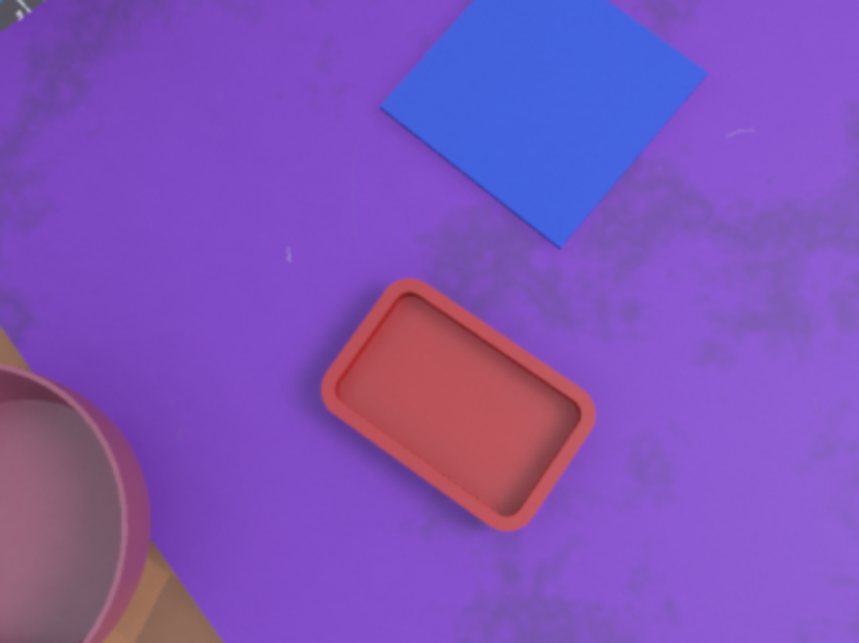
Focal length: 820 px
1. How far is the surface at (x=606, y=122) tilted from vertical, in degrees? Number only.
90
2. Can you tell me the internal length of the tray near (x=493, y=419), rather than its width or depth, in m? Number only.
0.08
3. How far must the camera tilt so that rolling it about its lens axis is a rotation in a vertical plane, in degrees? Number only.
79
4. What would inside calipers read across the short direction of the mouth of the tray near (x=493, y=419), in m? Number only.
0.05
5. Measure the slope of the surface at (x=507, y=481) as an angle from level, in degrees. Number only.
0
